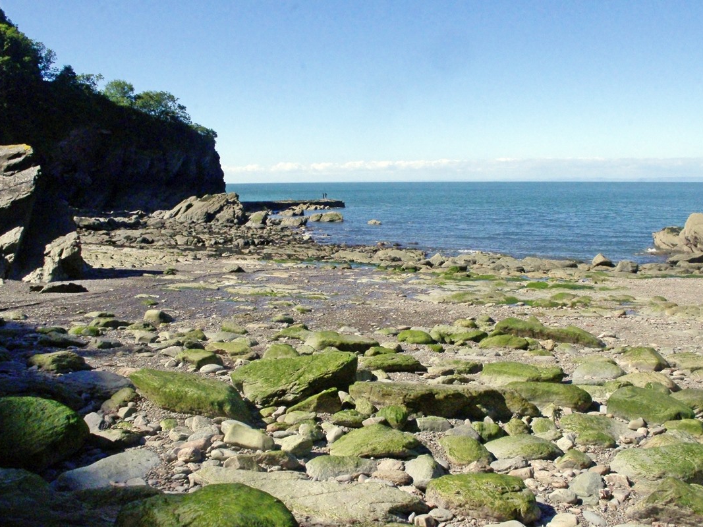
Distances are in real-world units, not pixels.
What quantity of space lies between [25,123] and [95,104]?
448 inches

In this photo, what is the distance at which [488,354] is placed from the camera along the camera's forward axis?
12285 mm

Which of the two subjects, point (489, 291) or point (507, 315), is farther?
point (489, 291)

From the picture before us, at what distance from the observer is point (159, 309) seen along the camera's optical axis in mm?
16607

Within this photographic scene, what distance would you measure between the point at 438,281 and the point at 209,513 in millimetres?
21900

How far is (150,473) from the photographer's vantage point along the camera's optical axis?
585cm

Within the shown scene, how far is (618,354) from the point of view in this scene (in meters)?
12.4

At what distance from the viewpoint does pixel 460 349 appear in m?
12.7

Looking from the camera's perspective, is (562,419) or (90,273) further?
(90,273)

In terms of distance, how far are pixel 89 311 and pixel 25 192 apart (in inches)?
308

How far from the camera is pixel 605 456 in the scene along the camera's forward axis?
23.0 ft

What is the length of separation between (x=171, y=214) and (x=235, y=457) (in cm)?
6060

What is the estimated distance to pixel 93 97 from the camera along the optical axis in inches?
2916

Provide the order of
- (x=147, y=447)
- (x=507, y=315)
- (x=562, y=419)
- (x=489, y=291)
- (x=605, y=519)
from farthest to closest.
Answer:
(x=489, y=291)
(x=507, y=315)
(x=562, y=419)
(x=147, y=447)
(x=605, y=519)

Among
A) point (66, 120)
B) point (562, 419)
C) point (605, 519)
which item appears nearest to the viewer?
point (605, 519)

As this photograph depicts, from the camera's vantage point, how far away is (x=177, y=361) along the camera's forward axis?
10.4m

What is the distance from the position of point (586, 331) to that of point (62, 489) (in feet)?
39.4

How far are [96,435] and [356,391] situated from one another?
3404 mm

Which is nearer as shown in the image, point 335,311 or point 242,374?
point 242,374

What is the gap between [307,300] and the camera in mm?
19534

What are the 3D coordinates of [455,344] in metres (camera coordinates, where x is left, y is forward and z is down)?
(-2.30, 13.24, 1.80)

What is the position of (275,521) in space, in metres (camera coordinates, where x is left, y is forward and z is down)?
(0.55, 4.35, 1.88)

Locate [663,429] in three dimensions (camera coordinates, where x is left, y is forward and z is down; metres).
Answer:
(-4.07, 7.86, 2.17)
